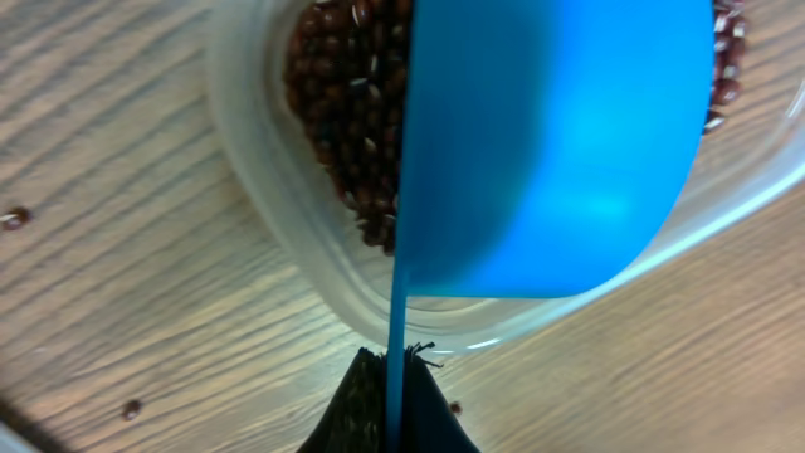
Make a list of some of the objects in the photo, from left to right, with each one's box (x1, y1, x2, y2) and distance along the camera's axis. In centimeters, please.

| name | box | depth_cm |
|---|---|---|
| dark red bean | [122, 400, 142, 422] | 18.0 |
| clear plastic container | [208, 0, 805, 354] | 20.6 |
| dark red bean | [303, 78, 322, 98] | 12.1 |
| dark red bean | [313, 57, 336, 78] | 12.0 |
| dark red bean | [322, 35, 343, 55] | 11.9 |
| dark red bean | [372, 23, 386, 52] | 11.7 |

